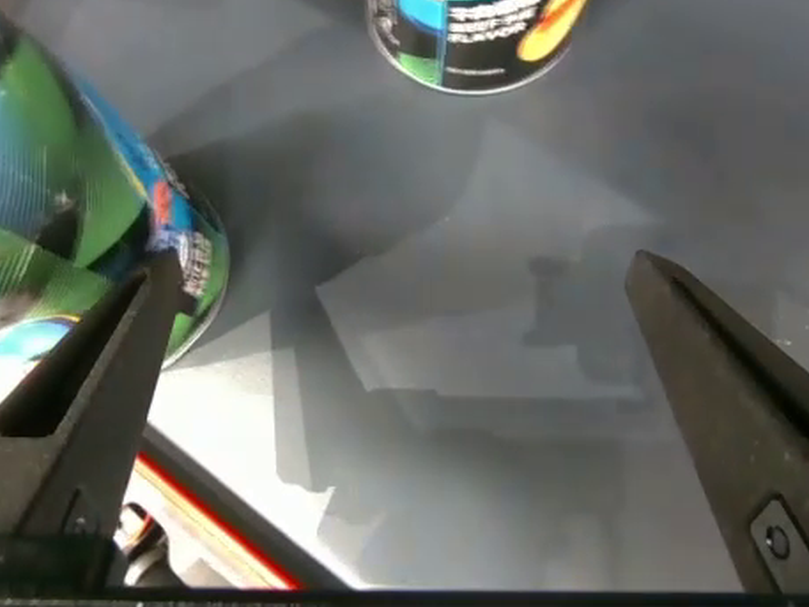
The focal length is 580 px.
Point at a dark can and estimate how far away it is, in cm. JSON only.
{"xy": [471, 25], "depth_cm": 14.0}
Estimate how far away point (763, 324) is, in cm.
14.2
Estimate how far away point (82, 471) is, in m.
0.08
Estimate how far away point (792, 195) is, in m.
0.15
